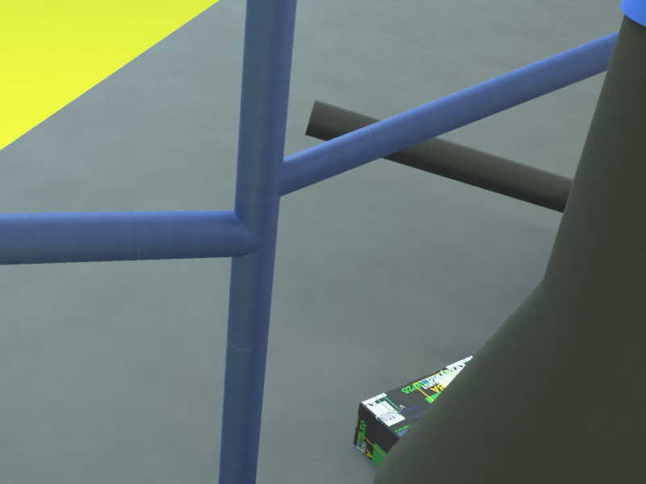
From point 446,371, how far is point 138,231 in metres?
0.292

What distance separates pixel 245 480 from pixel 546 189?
1.077ft

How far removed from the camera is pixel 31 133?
2.478 feet

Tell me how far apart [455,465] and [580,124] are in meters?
0.806

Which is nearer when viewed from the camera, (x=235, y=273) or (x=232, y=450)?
(x=235, y=273)

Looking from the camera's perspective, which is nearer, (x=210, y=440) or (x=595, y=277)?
(x=595, y=277)

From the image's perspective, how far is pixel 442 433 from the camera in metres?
0.157

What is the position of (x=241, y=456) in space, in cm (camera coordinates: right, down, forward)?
(-2.4, 6.3, 26.2)

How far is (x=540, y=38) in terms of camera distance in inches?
46.24

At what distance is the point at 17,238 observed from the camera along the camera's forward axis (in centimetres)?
20.4

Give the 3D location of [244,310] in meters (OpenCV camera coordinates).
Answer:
(-0.021, 0.018, 0.237)

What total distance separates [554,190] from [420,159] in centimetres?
8.3

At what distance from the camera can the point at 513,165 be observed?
1.767ft

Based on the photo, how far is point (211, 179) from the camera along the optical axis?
2.340 ft

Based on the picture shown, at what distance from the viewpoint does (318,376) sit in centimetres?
50.7

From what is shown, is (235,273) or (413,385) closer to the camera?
(235,273)

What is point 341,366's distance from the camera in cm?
51.7

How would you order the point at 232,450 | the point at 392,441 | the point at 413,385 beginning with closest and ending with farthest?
the point at 232,450
the point at 392,441
the point at 413,385

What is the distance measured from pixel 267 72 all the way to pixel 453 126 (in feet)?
0.179

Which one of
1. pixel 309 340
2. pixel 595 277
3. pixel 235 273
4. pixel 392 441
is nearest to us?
pixel 595 277

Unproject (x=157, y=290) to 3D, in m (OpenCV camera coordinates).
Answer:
(-0.104, 0.031, 0.567)

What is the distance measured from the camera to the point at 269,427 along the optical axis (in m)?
0.466

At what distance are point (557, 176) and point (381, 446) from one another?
0.676ft
